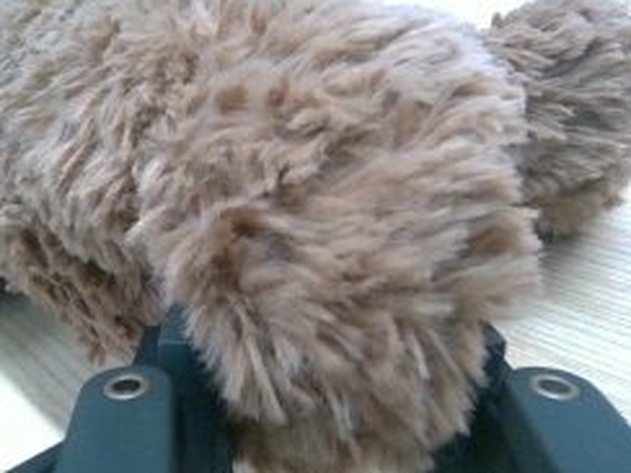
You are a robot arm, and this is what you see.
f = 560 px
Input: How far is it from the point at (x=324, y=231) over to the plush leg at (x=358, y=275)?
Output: 7mm
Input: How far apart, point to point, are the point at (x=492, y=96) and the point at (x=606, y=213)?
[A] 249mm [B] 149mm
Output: B
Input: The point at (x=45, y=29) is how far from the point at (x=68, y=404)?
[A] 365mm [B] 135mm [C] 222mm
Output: B
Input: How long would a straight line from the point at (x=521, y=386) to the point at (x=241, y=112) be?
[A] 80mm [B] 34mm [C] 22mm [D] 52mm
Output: D
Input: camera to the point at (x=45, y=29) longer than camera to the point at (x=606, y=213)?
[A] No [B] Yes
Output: A
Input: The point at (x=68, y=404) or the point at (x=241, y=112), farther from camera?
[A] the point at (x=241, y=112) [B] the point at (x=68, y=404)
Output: B
